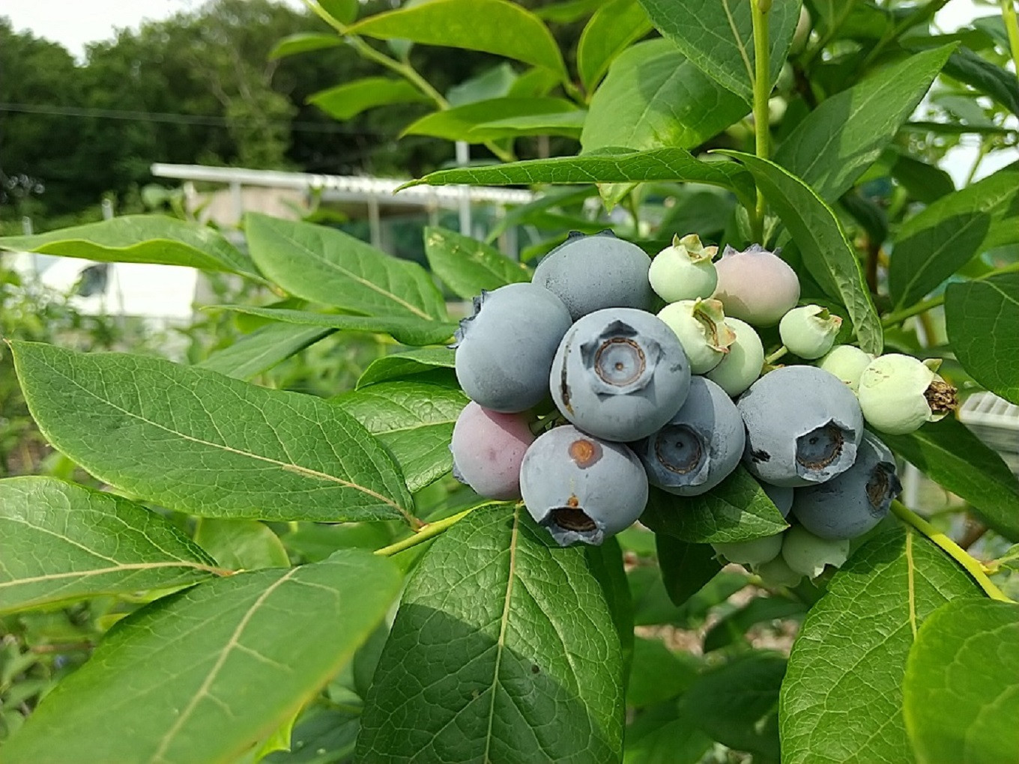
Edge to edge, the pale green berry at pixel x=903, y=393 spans 0.010 meters.
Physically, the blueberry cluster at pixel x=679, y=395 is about 0.061 meters in length.
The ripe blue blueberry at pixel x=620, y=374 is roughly 0.017 meters across.
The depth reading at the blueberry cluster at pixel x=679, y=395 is 0.135 meters.
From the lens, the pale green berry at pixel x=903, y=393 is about 0.146 meters away.
